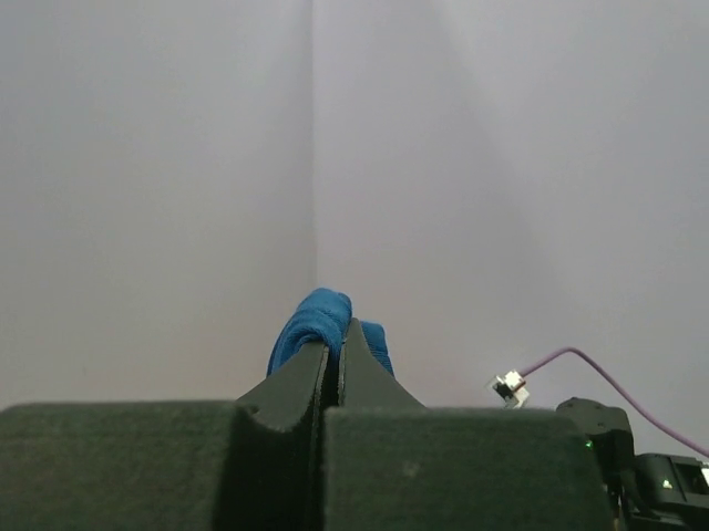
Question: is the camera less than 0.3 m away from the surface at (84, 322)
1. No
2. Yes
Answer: 1

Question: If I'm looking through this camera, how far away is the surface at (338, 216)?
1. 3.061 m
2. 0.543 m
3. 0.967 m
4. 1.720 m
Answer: 3

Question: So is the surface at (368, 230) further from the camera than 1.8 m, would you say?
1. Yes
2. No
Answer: 2

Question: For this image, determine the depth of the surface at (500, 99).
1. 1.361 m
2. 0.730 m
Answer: 2

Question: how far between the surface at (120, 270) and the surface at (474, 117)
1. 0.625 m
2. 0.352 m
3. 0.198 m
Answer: 1

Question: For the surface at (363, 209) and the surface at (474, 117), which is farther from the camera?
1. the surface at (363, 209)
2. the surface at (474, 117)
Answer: 1

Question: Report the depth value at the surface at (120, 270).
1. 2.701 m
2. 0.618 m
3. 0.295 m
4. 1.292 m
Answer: 2

